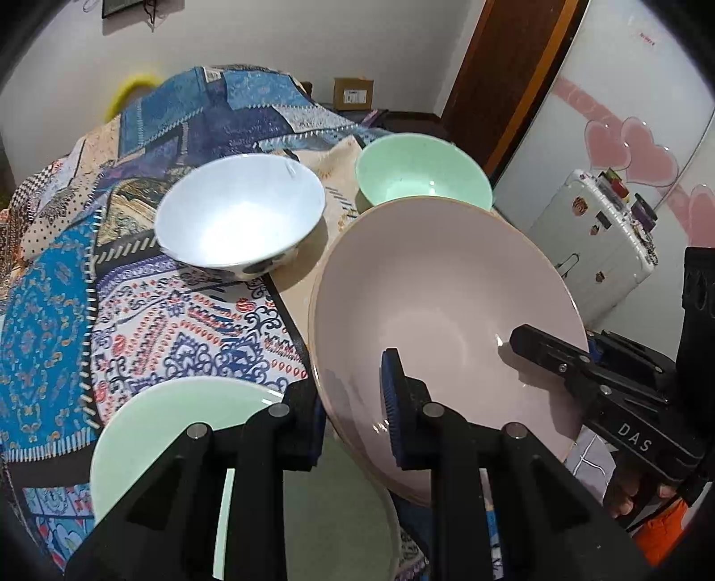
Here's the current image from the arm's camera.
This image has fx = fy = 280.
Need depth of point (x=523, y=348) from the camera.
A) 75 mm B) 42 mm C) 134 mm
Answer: C
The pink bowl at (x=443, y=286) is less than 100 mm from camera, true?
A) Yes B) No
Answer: B
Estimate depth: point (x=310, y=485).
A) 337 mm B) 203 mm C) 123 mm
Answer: C
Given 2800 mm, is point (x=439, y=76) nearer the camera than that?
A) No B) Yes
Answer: B
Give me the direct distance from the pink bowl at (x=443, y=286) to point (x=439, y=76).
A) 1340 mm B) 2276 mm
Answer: B
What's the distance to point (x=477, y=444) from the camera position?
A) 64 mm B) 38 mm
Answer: A
